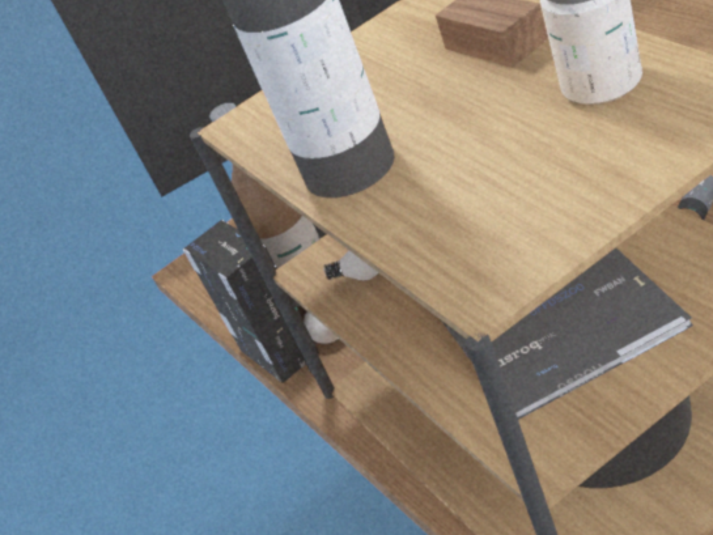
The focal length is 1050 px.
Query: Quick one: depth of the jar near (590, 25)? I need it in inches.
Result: 29.5
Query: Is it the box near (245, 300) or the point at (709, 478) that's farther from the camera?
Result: box near (245, 300)
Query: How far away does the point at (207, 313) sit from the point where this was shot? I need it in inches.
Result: 54.3
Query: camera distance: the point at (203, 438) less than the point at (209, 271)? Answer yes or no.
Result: no
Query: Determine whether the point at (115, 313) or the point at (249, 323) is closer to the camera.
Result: point at (249, 323)
